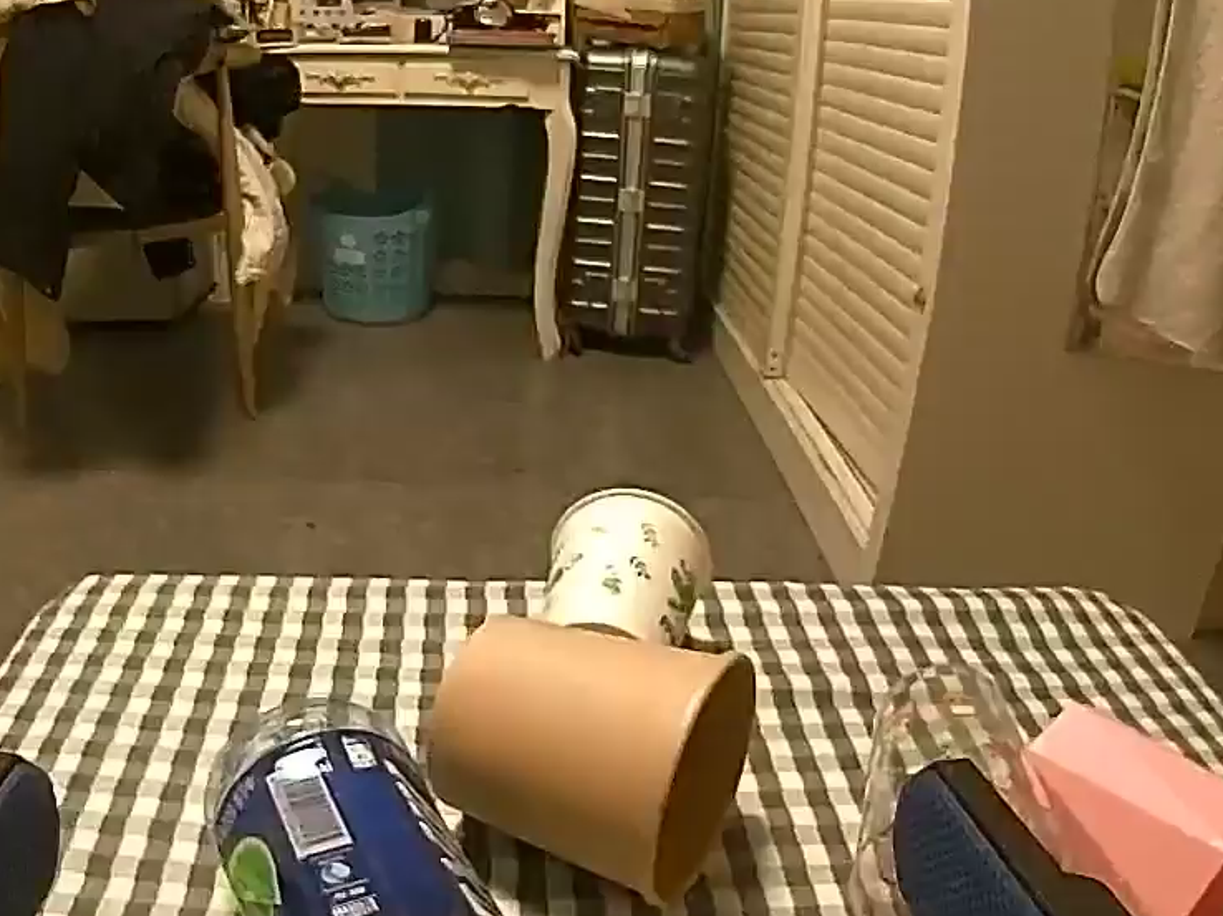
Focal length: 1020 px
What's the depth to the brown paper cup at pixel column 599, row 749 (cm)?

29.5

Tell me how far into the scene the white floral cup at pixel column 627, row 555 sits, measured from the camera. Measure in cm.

40.7

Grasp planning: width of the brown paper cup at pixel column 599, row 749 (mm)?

72

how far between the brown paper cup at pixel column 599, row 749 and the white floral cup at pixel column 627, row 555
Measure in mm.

124

